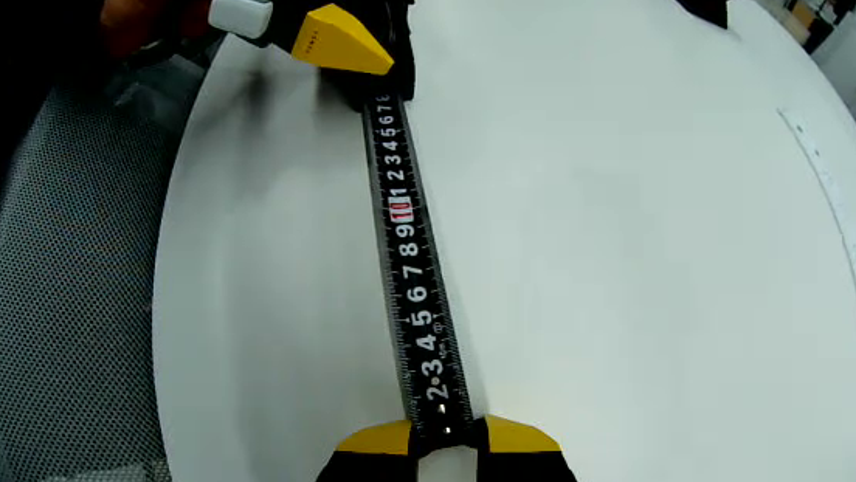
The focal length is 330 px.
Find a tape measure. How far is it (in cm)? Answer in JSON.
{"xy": [430, 364], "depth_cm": 11.3}
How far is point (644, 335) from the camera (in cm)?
13.2
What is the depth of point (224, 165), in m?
0.178
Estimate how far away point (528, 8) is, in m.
0.219
